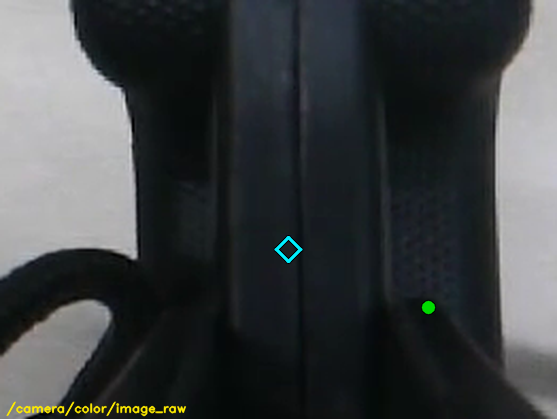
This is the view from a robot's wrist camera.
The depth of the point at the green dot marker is 0.116 m.
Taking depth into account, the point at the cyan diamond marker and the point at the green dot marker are 0.017 m apart.
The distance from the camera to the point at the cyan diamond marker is 0.112 m.
